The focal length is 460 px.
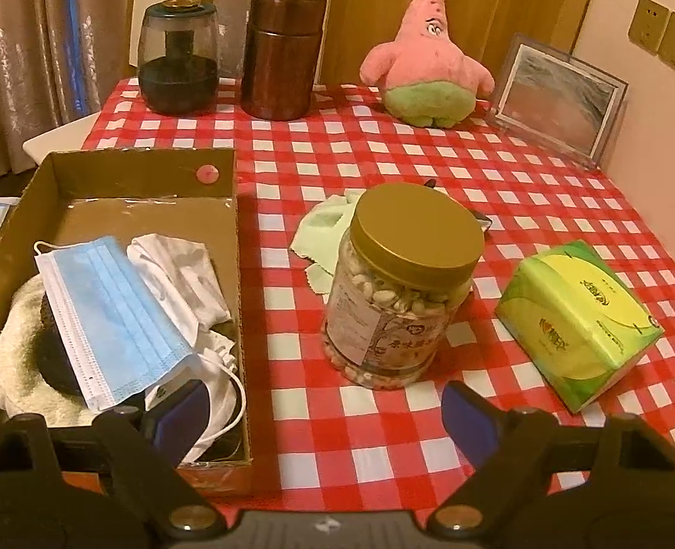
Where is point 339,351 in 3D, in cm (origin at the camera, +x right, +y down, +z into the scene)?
(0.2, 6.1, 36.0)

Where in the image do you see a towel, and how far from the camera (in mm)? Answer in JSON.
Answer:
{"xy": [16, 361], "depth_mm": 250}

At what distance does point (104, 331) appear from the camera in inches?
10.97

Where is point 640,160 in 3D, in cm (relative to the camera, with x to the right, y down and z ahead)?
(52.4, -19.8, 63.8)

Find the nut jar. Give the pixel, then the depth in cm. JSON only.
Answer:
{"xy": [402, 282], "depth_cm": 29.1}

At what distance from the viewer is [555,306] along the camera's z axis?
1.171ft

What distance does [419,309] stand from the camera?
12.01 inches

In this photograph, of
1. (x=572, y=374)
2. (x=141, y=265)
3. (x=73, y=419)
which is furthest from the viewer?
(x=572, y=374)

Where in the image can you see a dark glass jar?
(177, 57)

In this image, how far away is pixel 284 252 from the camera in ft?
1.52

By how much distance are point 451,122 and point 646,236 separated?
37.5cm

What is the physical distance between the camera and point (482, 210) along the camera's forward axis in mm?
571

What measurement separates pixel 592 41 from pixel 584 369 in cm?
73.3

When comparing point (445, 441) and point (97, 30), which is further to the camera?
point (97, 30)

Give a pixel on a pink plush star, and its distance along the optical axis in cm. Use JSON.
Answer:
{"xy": [426, 63], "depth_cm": 63.4}

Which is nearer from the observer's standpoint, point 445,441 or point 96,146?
point 445,441

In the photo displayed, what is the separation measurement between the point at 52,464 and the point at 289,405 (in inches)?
11.25

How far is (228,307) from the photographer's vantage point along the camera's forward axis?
38.1cm

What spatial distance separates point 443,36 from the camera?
2.226 ft

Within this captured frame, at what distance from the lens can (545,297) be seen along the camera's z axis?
36.6 cm

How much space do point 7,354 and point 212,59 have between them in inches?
20.67

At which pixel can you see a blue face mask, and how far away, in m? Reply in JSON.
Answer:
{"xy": [107, 312], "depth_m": 0.292}

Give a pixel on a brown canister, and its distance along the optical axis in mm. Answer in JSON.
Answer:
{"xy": [283, 54], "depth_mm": 596}
